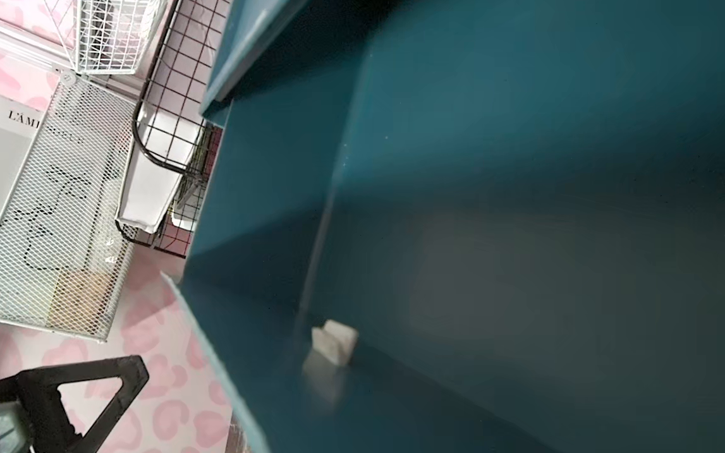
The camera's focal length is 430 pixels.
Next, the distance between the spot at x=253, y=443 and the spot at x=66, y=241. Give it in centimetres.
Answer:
That's roughly 62.3 cm.
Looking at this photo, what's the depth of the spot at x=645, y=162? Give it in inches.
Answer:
The camera is 3.1 in from the spot at x=645, y=162.
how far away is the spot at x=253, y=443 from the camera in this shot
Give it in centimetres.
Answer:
About 6.1 cm.
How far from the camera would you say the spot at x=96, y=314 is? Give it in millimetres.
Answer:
538 mm, roughly.
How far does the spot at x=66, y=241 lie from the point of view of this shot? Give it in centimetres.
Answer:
It's roughly 53.6 cm from the lens.
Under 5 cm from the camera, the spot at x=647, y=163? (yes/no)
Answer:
No.
